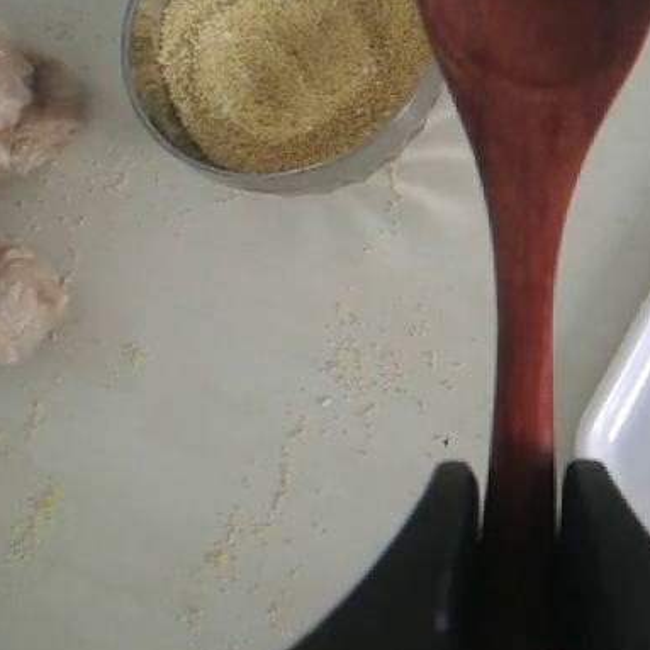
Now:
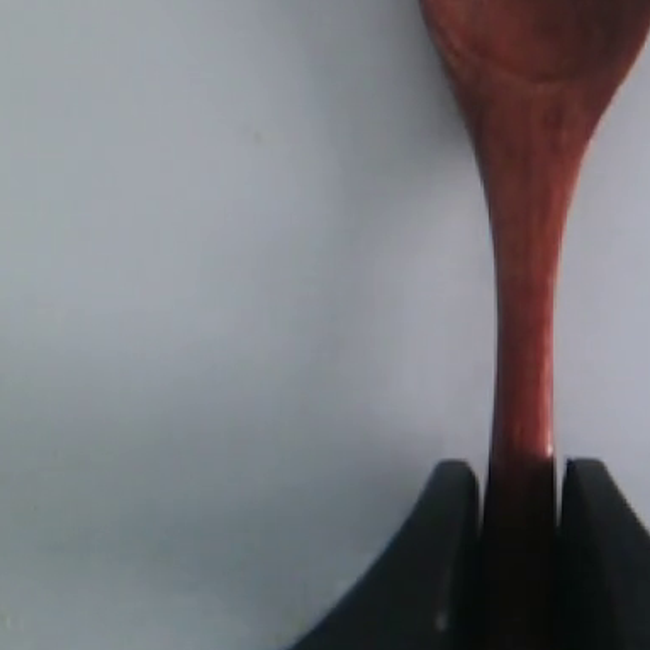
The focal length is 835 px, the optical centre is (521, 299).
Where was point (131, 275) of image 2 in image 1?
out of view
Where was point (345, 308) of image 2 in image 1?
out of view
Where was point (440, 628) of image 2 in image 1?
on the gripper
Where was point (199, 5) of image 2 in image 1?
out of view
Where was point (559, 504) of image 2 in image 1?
on the gripper
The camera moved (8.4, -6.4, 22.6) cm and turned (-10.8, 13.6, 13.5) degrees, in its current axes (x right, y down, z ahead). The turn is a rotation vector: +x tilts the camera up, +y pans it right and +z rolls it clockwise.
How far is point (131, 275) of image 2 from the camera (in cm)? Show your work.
Same point in image 1: out of view, so can't triangulate
Estimated depth ≈ 13.8 cm
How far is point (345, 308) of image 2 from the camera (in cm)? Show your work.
Same point in image 1: out of view, so can't triangulate
Estimated depth ≈ 14.0 cm
